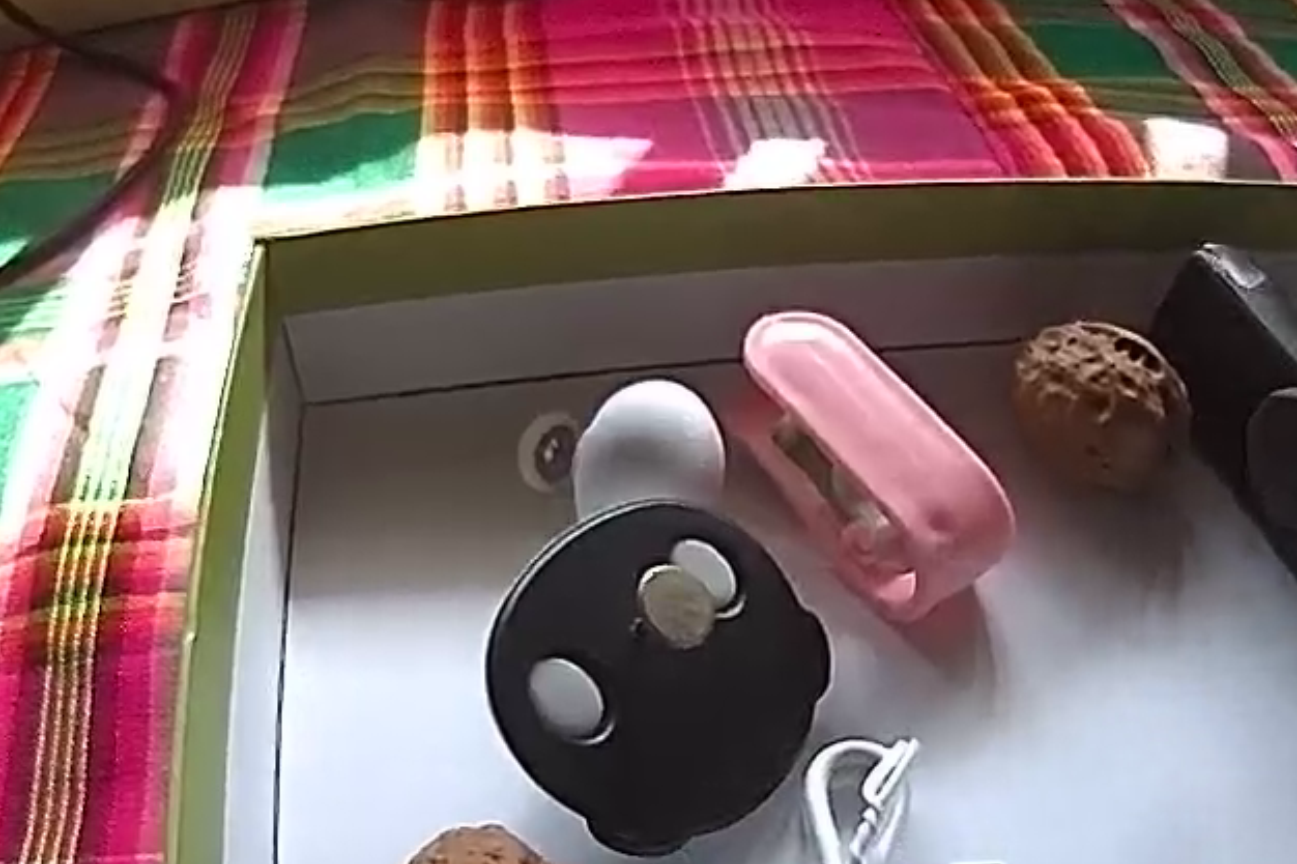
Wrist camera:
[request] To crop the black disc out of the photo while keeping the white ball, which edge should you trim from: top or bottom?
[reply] bottom
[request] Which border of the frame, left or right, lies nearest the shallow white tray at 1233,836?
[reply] right
